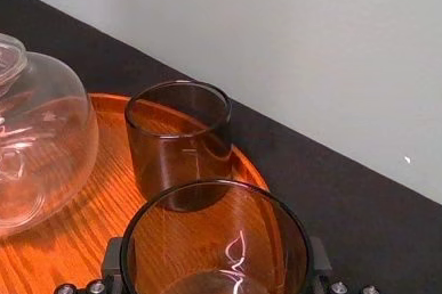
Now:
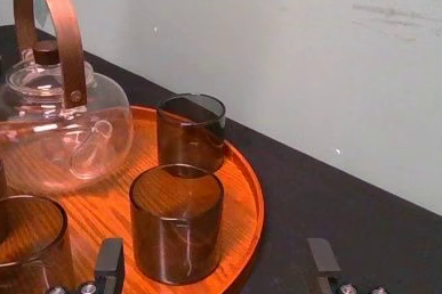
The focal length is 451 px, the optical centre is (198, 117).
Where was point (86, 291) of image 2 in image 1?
on the gripper
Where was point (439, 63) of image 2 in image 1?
out of view
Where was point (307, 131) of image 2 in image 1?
[356, 125]
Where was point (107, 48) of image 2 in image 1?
[96, 12]
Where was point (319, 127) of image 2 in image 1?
[374, 120]
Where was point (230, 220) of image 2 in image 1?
hidden
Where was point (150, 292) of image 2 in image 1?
out of view
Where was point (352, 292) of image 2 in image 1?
on the gripper
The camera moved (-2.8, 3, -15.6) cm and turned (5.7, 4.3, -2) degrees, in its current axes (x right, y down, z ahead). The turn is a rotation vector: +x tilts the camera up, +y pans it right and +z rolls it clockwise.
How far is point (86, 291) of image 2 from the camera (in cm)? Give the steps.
In image 1: it moves with the camera, so can't triangulate
Depth ≈ 15.2 cm
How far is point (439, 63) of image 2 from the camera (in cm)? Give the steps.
In image 1: out of view, so can't triangulate
Depth ≈ 39.3 cm
